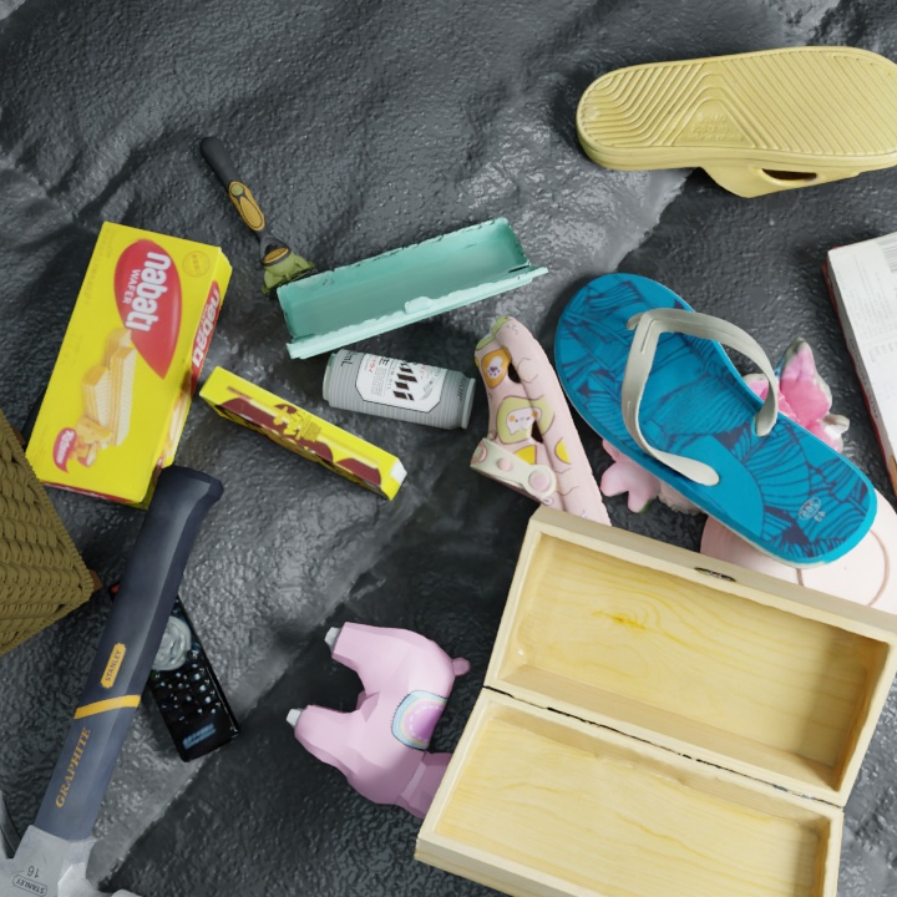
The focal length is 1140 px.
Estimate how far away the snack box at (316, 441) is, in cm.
82.7
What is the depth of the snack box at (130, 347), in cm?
84.3
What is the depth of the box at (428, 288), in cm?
82.9
